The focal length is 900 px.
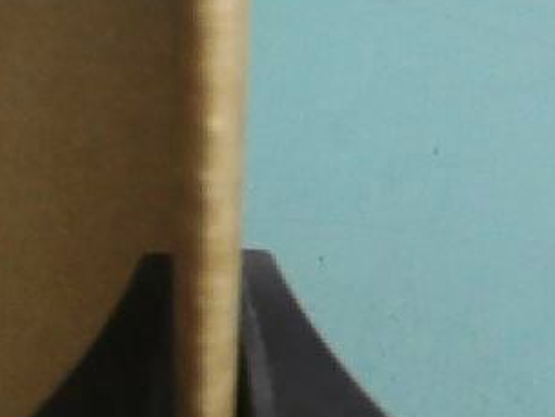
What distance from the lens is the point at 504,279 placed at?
46.7 centimetres

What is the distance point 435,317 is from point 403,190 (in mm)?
66

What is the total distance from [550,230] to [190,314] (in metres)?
0.43

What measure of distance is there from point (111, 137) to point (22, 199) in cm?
2.1

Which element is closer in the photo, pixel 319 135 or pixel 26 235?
pixel 26 235

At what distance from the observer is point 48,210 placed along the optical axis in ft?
0.56

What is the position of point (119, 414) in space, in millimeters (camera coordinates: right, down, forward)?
(-14, 18, 83)

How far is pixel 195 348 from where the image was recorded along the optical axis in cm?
7.9

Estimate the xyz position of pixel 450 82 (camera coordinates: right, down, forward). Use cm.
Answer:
(9.5, -7.0, 50.3)

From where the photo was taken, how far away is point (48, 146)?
16.9cm

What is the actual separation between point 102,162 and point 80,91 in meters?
0.01

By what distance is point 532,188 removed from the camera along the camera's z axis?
487mm

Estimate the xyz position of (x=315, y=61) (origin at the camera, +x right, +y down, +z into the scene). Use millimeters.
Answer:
(22, -81, 497)

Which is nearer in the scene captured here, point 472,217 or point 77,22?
point 77,22

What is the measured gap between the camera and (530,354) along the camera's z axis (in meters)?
0.46

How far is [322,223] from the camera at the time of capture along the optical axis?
1.525ft

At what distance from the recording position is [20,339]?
179 mm

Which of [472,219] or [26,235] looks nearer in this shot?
[26,235]

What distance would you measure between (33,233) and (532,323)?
0.34 metres

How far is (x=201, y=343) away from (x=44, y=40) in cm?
10.2

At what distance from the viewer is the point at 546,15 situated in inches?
20.76
